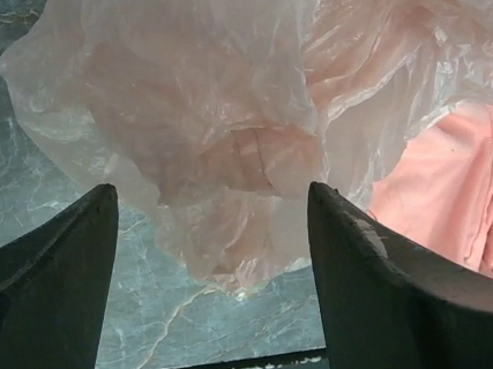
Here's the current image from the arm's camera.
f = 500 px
Along the tool axis, the trash bag at (x=278, y=20) sits beyond the tool tip by 0.037 m.
To line the gripper up with the coral cloth at (x=488, y=193), it needs to move 0.223 m right.
In camera coordinates, the coral cloth at (x=488, y=193) has a depth of 0.402 m.
